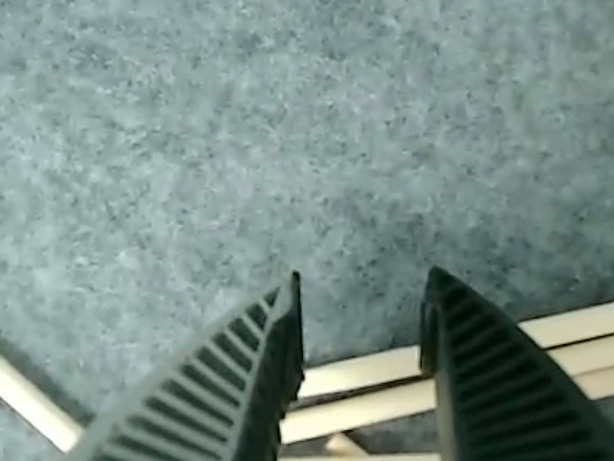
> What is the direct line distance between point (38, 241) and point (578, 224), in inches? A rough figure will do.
roughly 4 inches
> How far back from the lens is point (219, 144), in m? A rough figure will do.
Close to 0.15 metres.
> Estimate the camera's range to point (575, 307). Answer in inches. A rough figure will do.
I'd estimate 5 inches.
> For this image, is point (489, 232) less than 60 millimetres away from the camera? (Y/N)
N
